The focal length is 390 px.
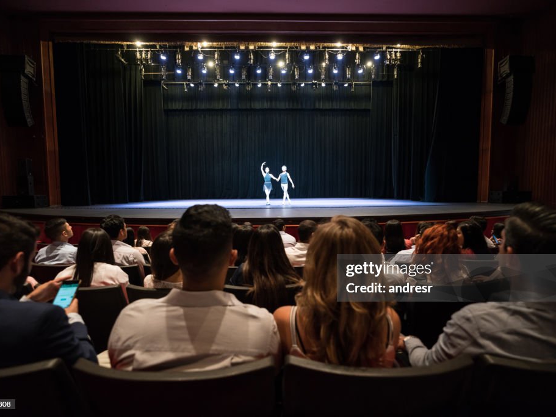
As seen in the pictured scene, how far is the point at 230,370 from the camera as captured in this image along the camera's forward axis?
3.43 ft

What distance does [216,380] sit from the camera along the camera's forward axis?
103cm

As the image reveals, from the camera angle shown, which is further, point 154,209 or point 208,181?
point 208,181

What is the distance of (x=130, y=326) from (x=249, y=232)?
2.18m

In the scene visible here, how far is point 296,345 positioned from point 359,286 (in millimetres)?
298

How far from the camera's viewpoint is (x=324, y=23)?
9029 millimetres

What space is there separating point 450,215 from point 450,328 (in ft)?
22.4

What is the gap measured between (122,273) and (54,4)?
326 inches

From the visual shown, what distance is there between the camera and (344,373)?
1.04m

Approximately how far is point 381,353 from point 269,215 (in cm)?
634

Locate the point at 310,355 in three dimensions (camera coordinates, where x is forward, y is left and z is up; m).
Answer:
(1.29, -0.11, -0.49)

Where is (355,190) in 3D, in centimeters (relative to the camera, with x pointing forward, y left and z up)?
(1433, -284, 65)

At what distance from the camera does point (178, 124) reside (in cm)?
1356

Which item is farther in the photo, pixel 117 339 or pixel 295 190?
pixel 295 190

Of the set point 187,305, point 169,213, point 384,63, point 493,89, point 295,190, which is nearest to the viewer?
point 187,305

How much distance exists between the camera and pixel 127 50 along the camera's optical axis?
10.5 meters

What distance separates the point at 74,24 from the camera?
8942mm

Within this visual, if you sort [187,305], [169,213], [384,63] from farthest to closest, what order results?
1. [384,63]
2. [169,213]
3. [187,305]

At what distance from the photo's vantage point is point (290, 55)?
437 inches

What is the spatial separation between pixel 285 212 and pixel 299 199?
5166 mm

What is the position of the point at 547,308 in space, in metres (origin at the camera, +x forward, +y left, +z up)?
(1.21, -0.83, -0.31)

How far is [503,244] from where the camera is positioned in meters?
1.43

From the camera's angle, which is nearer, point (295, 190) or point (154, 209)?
point (154, 209)
